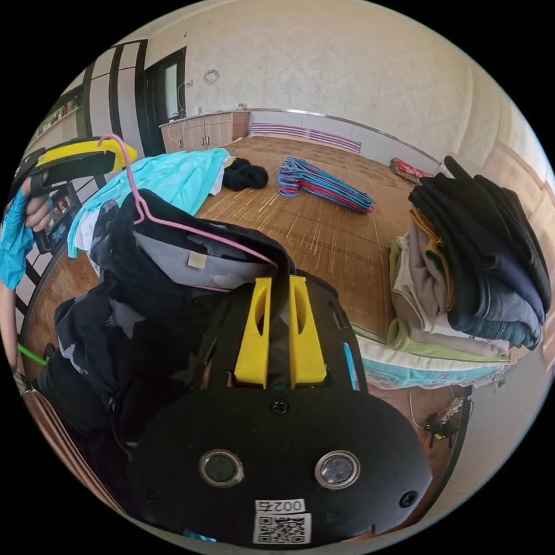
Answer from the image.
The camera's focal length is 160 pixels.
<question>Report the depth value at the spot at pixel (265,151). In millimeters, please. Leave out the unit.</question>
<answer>1149</answer>
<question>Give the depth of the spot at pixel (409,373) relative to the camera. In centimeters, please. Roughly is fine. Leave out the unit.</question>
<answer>28</answer>
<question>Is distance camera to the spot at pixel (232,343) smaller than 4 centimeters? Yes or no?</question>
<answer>no</answer>
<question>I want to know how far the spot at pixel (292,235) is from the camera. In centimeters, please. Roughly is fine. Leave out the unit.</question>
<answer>45</answer>
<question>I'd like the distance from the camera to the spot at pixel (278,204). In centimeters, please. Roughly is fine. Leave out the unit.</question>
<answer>56</answer>
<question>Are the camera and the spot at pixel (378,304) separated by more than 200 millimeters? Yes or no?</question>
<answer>yes</answer>
